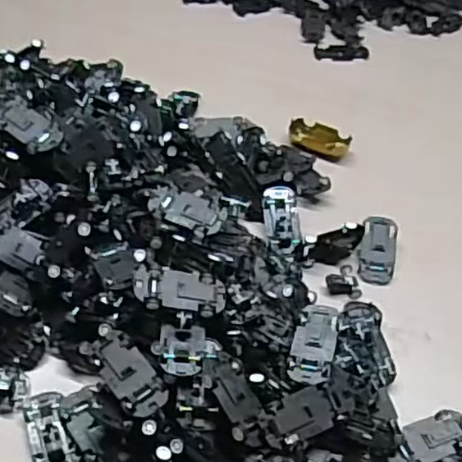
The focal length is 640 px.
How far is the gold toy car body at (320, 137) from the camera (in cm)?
65.5
